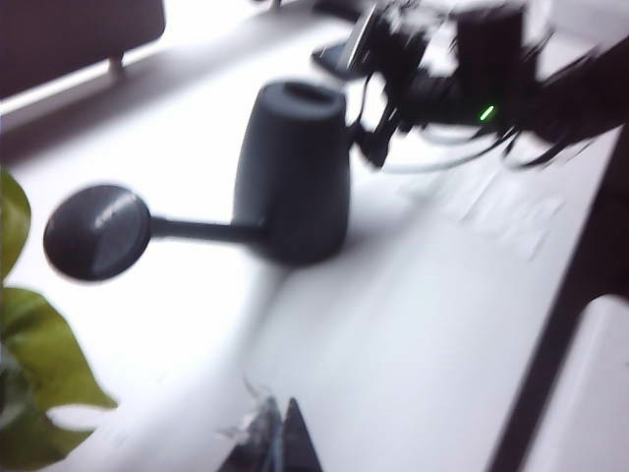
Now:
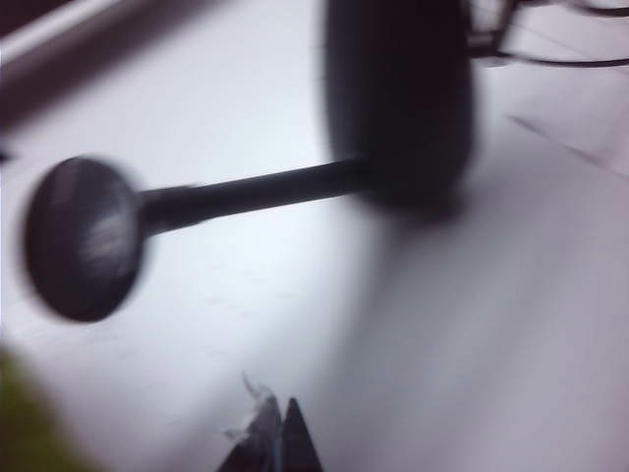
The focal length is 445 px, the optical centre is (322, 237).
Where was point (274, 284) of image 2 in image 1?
[214, 321]
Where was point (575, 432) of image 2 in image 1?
[454, 420]
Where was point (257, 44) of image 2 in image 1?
[192, 127]
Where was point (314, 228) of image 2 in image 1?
[246, 274]
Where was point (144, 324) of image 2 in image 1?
[95, 359]
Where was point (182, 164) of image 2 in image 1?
hidden
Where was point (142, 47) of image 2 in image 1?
[87, 125]
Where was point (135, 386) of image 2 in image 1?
[87, 414]
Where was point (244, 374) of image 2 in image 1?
[189, 396]
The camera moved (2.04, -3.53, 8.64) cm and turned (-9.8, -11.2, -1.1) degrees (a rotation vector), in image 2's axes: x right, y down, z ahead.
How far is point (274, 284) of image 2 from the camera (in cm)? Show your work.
In image 1: (214, 321)
Lens distortion: small
With the camera's turn undone = (214, 321) rotated by (9.8, 11.2, 1.1) degrees = (303, 241)
Shift in y = 241 - 284 = -43 px
Pixels from centre = 241 - 237 = 4 px
Depth = (focal length × move down - pixels from centre × move ahead) / shift = (445 × (-3.53) - 4 × 8.64) / (-43) = (-1570.85 - 34.56) / (-43) = -1605.41 / (-43) = 37.3 cm
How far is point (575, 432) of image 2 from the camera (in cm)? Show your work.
In image 1: (454, 420)
Lens distortion: small
With the camera's turn undone = (454, 420) rotated by (9.8, 11.2, 1.1) degrees = (542, 350)
Shift in y = 350 - 432 = -82 px
Pixels from centre = 350 - 237 = 113 px
Depth = (focal length × move down - pixels from centre × move ahead) / shift = (445 × (-3.53) - 113 × 8.64) / (-82) = (-1570.85 - 976.32) / (-82) = -2547.17 / (-82) = 31.1 cm
